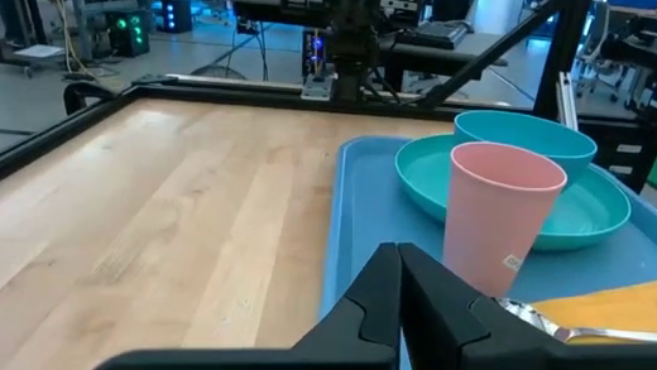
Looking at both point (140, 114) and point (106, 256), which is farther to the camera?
point (140, 114)

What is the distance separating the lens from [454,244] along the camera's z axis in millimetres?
311

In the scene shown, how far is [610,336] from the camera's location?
0.912ft

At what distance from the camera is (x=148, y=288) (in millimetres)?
327

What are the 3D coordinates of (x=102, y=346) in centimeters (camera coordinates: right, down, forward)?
(-14.8, 10.6, 27.7)

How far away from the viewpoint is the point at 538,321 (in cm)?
27.8

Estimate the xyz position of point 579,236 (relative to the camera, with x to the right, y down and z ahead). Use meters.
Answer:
(0.224, 0.046, 0.348)

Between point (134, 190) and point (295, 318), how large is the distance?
0.862 feet

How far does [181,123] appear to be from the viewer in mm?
664

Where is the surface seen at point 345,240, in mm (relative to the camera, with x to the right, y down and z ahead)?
(17, 52, 380)

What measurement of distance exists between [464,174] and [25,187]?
0.45 meters

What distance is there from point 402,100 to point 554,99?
0.923 ft

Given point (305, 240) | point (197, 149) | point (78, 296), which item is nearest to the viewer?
point (78, 296)

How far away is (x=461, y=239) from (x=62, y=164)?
1.539ft

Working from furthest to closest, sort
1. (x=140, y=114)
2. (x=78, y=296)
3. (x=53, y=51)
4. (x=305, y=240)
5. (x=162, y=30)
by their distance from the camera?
(x=162, y=30)
(x=53, y=51)
(x=140, y=114)
(x=305, y=240)
(x=78, y=296)

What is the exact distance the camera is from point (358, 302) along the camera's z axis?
71 mm

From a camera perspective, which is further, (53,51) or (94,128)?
(53,51)

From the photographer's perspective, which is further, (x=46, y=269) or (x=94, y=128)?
(x=94, y=128)

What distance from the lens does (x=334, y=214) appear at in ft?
1.31

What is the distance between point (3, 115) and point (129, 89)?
312.2 centimetres

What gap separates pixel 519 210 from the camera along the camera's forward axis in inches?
10.55

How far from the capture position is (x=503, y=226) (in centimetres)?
27.7

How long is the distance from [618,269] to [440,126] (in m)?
0.42
